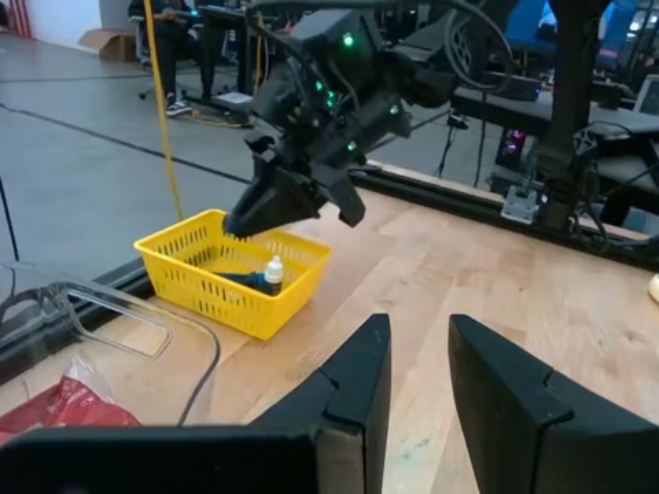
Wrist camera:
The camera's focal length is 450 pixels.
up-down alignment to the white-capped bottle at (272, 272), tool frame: 110 mm down
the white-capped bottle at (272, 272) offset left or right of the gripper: 112 mm left
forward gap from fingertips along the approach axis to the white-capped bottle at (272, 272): 300 mm
